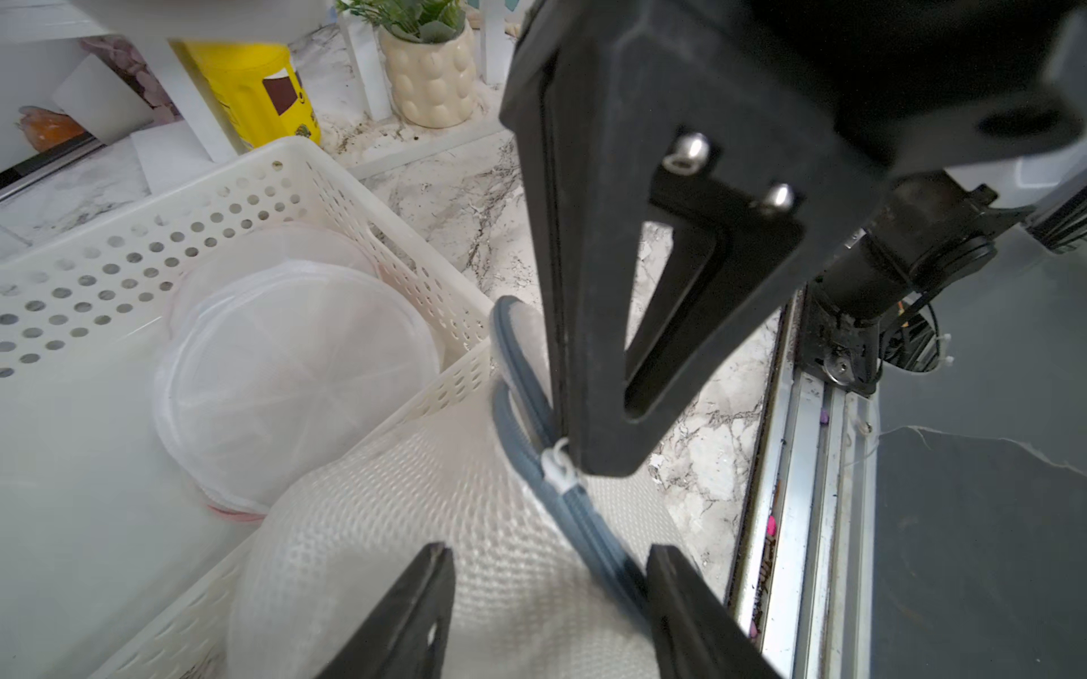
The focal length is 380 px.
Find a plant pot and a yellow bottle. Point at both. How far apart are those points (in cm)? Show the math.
Plant pot: pixel (432, 72), depth ≈ 39.9 cm
Yellow bottle: pixel (251, 74), depth ≈ 32.1 cm
Difference across the image ≈ 14.0 cm
Depth difference = 39.9 − 32.1 = 7.8 cm
Total distance = √(difference across the image² + depth difference²) = √(14.0² + 7.8²) = 16.0 cm
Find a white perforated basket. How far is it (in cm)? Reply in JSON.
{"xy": [99, 505], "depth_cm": 24.6}
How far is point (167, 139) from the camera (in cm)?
38.9
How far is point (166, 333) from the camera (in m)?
0.30
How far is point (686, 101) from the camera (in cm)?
4.8
